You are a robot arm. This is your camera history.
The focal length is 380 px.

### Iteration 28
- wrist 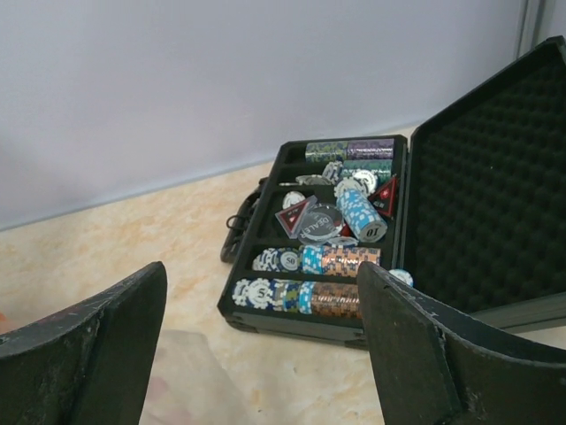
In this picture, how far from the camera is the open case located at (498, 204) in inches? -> ~15.5 inches
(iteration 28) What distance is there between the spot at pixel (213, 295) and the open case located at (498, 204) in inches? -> ~15.0 inches

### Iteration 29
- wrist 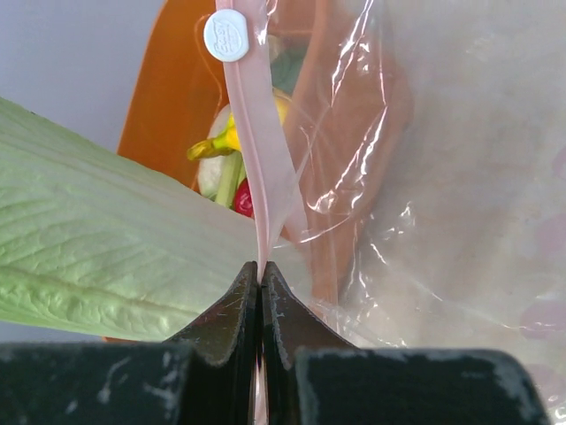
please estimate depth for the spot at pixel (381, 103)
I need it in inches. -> ~14.8 inches

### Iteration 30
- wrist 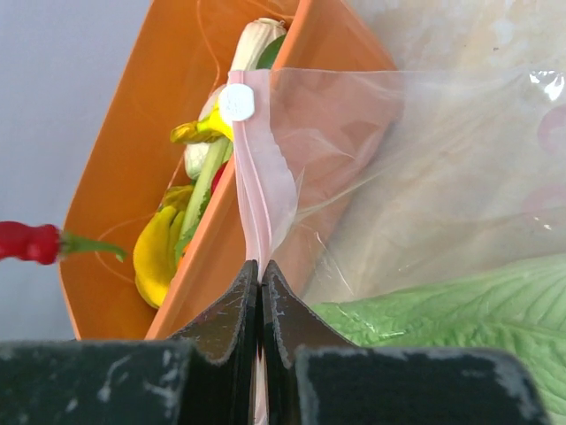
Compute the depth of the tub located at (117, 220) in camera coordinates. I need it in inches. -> ~19.2 inches
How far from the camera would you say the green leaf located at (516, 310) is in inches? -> ~9.9 inches
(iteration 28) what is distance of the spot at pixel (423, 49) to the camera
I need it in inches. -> ~24.6 inches

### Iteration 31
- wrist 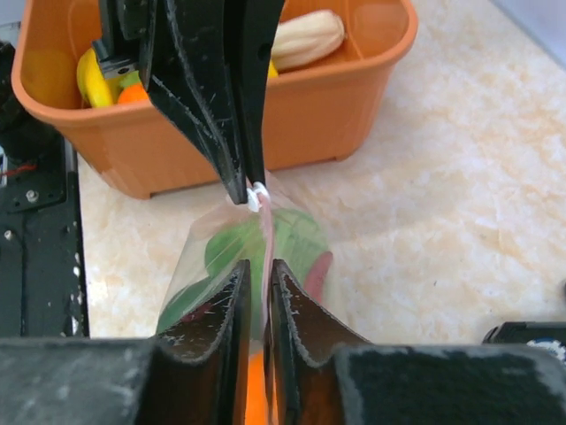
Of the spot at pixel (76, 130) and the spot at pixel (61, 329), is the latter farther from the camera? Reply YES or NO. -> YES
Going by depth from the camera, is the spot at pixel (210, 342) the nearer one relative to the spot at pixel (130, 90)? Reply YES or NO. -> YES
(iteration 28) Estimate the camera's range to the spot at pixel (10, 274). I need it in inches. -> ~28.5 inches
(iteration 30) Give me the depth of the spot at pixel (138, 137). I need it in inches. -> ~18.5 inches
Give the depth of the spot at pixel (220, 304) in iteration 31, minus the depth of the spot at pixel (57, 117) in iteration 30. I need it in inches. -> -19.1 inches
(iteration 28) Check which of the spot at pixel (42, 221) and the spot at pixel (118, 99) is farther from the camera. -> the spot at pixel (42, 221)
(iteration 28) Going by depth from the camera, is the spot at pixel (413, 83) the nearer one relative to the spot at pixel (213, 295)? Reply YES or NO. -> NO
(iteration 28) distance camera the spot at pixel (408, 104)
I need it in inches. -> ~27.3 inches
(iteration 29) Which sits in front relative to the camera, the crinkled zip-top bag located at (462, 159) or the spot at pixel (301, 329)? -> the spot at pixel (301, 329)
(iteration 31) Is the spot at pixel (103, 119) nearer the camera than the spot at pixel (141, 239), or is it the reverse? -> the spot at pixel (103, 119)
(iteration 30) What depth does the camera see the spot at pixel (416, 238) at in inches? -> ~12.8 inches
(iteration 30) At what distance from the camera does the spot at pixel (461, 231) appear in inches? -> ~11.9 inches
